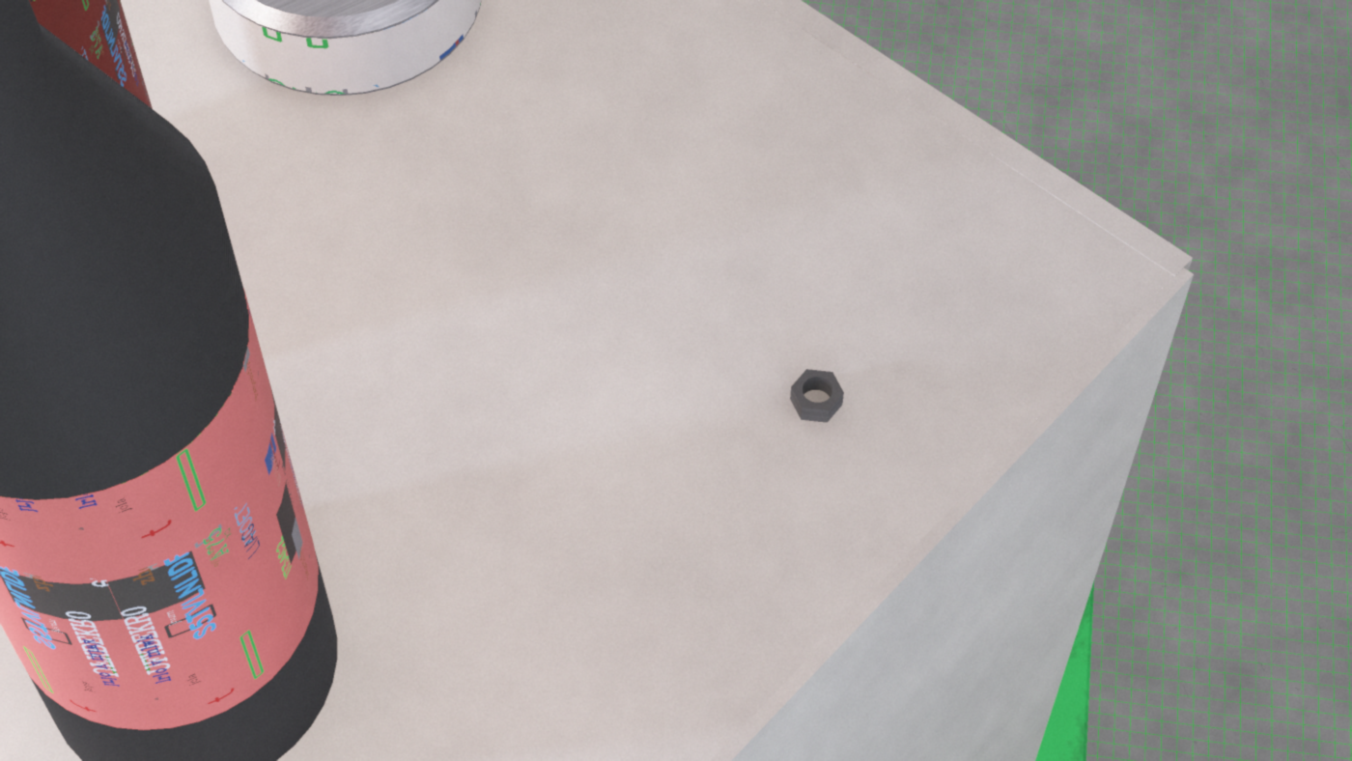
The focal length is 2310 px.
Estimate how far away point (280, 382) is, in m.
0.65
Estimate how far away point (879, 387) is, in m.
0.65
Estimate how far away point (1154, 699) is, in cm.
202.3
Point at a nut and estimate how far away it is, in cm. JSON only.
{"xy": [816, 383], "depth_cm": 64.8}
